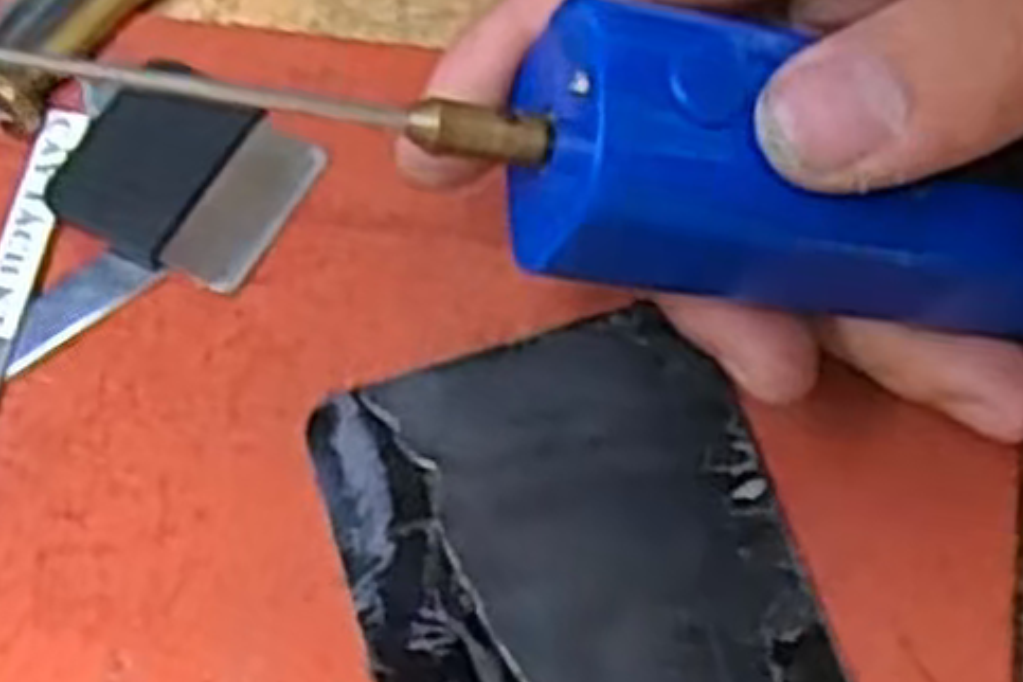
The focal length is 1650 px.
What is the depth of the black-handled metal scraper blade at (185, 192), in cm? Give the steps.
Edge pixels: (85, 131), (282, 234)
Real size ≈ 4.1 cm
Size in the image = √((282 - 85)² + (234 - 131)²) = 222 px
Depth = focal length · real size / size in the image = 1650 · 4.1 / 222 = 30.5 cm
